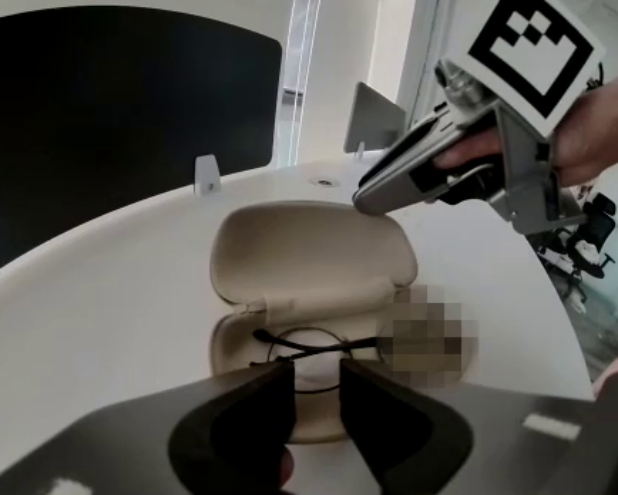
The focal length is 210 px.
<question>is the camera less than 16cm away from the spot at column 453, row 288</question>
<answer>No.</answer>
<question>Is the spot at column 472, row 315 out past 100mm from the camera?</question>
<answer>Yes.</answer>
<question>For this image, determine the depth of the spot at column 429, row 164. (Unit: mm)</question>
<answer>119mm.</answer>
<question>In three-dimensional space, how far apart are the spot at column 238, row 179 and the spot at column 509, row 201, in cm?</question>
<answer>39.8cm.</answer>
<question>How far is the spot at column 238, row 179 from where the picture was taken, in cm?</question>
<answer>39.0cm.</answer>
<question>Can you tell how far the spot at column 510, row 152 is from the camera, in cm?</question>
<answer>7.9cm.</answer>
